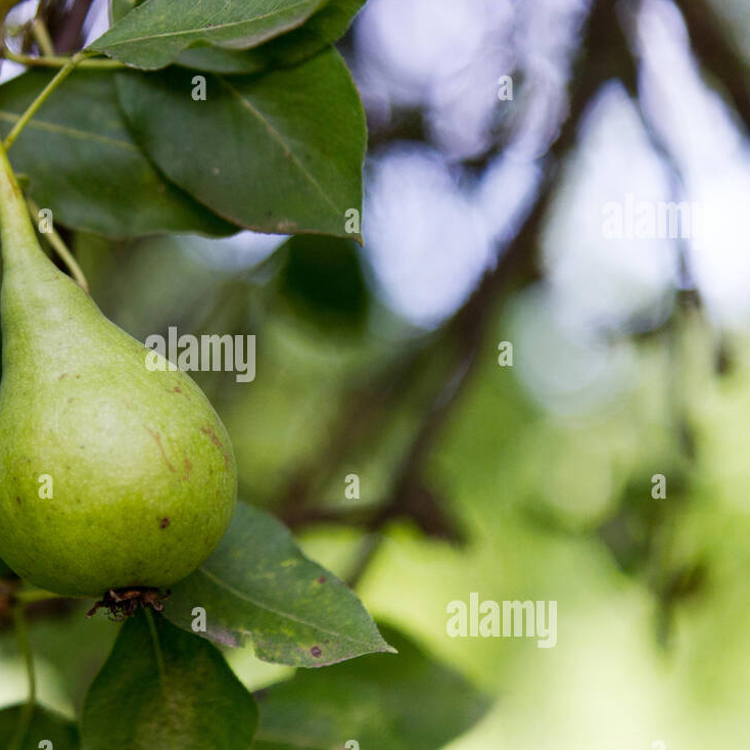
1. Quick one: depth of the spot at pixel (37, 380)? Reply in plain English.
That's 0.281 meters.
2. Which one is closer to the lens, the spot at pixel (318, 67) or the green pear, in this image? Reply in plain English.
The green pear is in front.
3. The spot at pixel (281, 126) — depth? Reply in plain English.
It's about 0.323 meters away.
